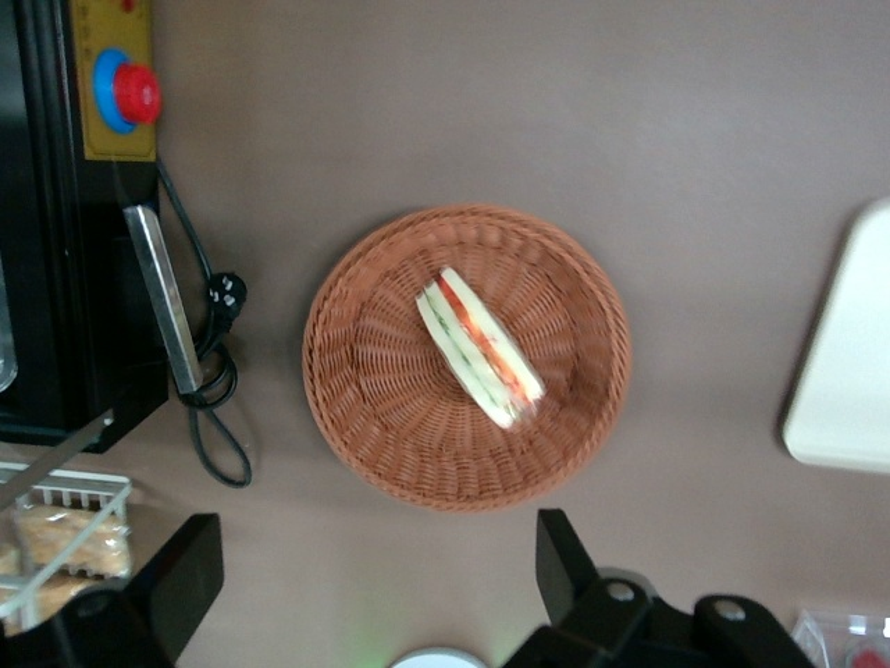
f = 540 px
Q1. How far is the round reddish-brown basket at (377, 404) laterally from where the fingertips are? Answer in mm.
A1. 57 to the left

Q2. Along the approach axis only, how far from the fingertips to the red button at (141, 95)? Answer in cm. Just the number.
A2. 27.1

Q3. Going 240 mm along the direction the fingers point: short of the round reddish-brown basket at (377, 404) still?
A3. yes

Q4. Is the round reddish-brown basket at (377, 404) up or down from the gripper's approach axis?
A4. down

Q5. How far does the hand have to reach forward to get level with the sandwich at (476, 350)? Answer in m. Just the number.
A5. 0.279

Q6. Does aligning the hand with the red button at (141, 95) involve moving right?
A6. no

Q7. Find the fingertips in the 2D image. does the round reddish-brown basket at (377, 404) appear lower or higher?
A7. higher

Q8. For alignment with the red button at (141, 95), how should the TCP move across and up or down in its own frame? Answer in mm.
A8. 215 to the left / 193 up

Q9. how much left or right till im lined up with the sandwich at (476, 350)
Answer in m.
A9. 0.036 to the right

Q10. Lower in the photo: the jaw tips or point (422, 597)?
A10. point (422, 597)

